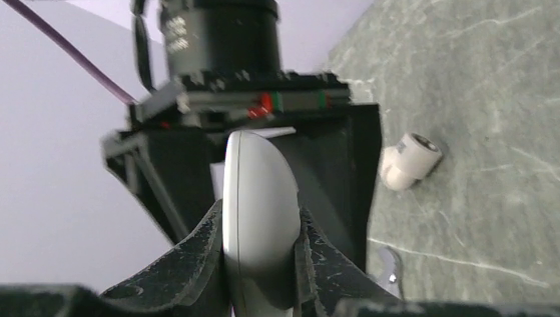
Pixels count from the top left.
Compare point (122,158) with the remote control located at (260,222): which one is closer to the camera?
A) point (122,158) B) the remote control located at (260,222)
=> B)
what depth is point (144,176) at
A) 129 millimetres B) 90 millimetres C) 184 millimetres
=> C)
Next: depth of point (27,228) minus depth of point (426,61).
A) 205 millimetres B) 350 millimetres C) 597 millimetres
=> A)
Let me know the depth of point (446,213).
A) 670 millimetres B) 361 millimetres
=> B)
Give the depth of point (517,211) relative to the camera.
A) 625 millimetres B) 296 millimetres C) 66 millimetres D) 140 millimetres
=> B)
